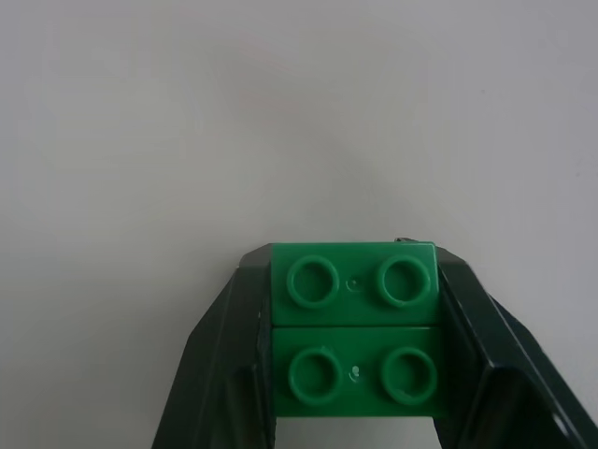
how far away is the green cube @ (353,342) from the camera in this shot
Answer:
72 mm
Camera distance of the spot at (316,357)?
Answer:
71 mm
Estimate the true distance between the green cube @ (353,342) and the spot at (305,296).
Answer:
13 mm
Tell me the distance between the camera and the spot at (434,352).
Answer:
70 mm
i need the depth for the spot at (305,296)
Answer:
74 mm
How far is the spot at (476,280) from where the picture was taken?
Answer:
73 mm
How far back from the lens is the spot at (345,311)?
Answer:
73 mm
